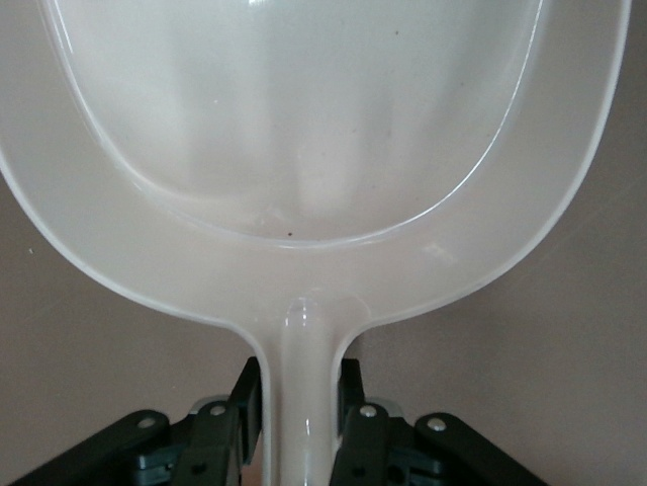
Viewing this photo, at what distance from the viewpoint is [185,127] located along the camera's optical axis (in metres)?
0.18

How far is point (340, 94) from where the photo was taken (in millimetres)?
173

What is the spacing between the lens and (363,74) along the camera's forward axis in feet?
0.56

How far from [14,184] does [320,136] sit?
11.6 cm

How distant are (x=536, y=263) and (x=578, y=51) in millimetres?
101

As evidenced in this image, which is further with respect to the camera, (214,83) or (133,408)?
(133,408)

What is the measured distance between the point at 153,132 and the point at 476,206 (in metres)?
0.15

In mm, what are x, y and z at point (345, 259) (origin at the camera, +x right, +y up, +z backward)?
(8, -6, -177)

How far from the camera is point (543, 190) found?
14.3 centimetres

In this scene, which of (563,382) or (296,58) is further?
(563,382)

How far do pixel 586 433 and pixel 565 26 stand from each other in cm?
22.5

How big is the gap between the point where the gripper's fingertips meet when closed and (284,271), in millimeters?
53

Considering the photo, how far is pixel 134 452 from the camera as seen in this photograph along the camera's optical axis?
0.332 feet

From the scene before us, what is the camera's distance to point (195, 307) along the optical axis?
0.14 meters

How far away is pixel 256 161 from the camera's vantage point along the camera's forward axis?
18.2cm

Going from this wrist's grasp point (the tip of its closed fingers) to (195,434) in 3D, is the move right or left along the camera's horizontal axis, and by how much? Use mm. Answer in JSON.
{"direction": "left", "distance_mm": 25}

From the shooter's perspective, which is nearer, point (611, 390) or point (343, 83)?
point (343, 83)

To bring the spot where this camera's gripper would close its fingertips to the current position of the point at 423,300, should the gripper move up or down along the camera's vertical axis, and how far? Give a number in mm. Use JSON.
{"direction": "up", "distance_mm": 42}

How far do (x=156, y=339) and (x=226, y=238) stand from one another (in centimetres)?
8.7

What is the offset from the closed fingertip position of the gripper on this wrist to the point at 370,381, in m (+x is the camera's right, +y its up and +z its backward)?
(0.036, -0.016, -0.066)

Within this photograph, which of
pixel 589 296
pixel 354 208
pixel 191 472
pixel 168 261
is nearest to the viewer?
pixel 191 472

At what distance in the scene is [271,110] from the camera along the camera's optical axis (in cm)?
17.6

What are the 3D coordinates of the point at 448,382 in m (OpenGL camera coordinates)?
(0.071, -0.079, -0.228)

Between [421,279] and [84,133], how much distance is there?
0.16m

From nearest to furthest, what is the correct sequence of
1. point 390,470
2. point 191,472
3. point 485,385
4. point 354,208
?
point 191,472 → point 390,470 → point 354,208 → point 485,385

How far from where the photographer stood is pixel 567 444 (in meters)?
0.24

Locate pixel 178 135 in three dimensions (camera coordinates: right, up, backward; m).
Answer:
(-0.068, 0.052, -0.180)
